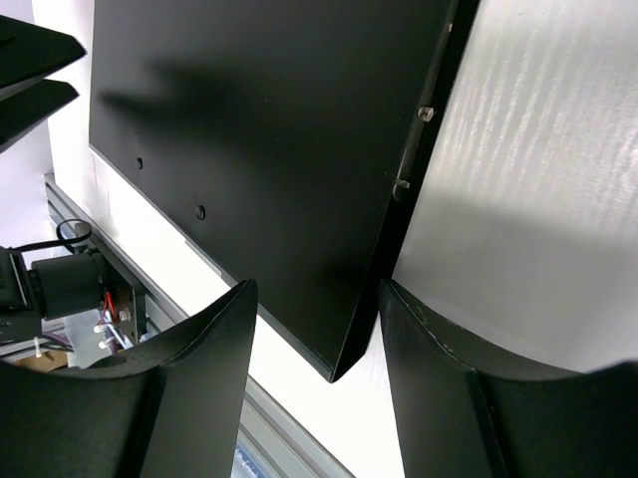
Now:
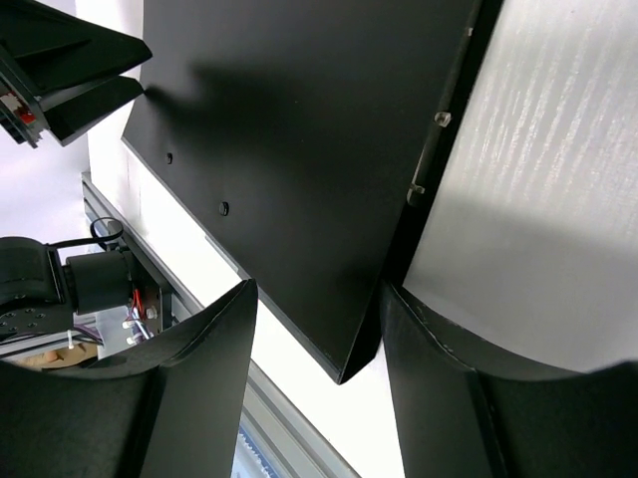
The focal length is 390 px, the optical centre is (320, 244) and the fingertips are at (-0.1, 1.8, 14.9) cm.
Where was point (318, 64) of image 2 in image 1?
[290, 62]
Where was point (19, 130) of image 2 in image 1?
out of view
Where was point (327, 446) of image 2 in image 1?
[317, 446]
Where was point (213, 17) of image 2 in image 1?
[181, 14]
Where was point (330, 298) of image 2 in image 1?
[317, 296]
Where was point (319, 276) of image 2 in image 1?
[304, 275]
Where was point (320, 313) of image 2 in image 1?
[308, 311]
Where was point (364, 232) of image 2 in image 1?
[350, 229]
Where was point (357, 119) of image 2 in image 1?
[334, 116]
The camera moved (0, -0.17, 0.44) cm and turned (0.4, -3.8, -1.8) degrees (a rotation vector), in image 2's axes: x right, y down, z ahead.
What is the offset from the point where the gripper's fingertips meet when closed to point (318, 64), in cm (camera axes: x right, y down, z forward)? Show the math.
Match in image 1: (290, 62)
Lens distortion: small
Without the rotation = (290, 62) rotated by (-0.4, 3.8, 1.8) degrees = (322, 65)
Parallax in x = 322 - 318 = 4 px, too small to triangulate
Depth ≈ 15.4 cm
Right of the camera = (x - centre x) * depth / focal length = (318 - 320) * 15.4 / 390 = -0.1 cm
Down from the camera = (y - centre y) * depth / focal length = (64 - 244) * 15.4 / 390 = -7.1 cm
Offset = (right, down, depth) - fingertips = (-0.1, -7.1, 15.4) - (-0.1, 1.8, 14.9) = (0.0, -8.9, 0.5) cm
Would the fingertips close on that exact spot? no
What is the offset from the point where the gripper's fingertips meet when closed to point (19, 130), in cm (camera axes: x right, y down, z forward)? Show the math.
Match in image 1: out of view, so can't triangulate
Depth ≈ 24.4 cm
Right of the camera ≈ -19.1 cm
Down from the camera ≈ -7.2 cm
Offset = (right, down, depth) - fingertips = (-19.1, -7.2, 24.4) - (-0.1, 1.8, 14.9) = (-19.0, -9.0, 9.5) cm
Would the fingertips close on that exact spot? no
